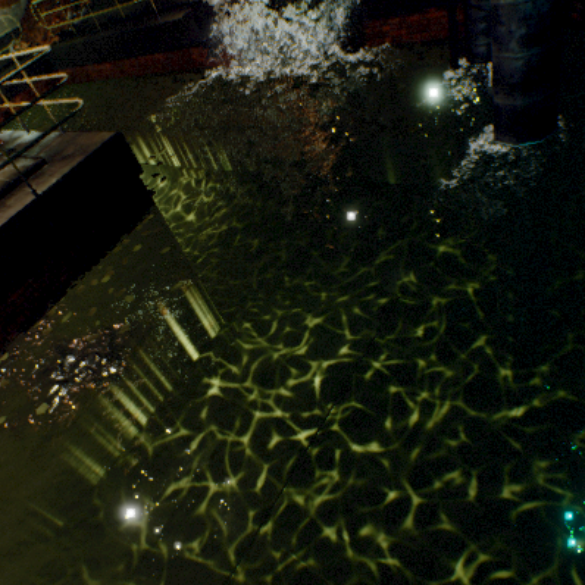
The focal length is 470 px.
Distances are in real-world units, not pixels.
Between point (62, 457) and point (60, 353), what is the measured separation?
1.70 meters

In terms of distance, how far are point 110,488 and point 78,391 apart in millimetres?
1887

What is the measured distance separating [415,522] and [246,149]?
9.40 m

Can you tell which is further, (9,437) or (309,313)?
(309,313)

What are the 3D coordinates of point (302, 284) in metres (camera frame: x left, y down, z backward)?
(-0.16, -0.20, -10.60)

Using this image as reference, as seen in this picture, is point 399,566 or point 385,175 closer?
point 399,566

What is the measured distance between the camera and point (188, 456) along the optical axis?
8006 mm

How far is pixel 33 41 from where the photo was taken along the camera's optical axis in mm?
14894

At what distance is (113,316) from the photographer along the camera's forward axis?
7.04 meters

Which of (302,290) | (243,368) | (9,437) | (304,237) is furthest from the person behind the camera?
(304,237)

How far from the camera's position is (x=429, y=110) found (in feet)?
29.8

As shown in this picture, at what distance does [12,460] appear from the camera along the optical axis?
20.3ft

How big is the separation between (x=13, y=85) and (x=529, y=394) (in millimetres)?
15813

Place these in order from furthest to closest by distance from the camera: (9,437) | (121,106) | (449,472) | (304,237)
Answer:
(121,106)
(304,237)
(449,472)
(9,437)

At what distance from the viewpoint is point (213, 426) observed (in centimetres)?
829

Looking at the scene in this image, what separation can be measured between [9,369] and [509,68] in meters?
6.80

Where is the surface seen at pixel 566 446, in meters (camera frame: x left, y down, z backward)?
(-3.79, 2.14, -7.34)

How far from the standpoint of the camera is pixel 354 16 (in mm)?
8320

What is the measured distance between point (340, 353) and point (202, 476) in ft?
10.8

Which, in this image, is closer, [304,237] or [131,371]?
[131,371]

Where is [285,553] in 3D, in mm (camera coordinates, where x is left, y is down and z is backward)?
(141, 3767, -7043)

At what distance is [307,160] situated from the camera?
11.9 meters

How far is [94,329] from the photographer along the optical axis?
22.3 feet
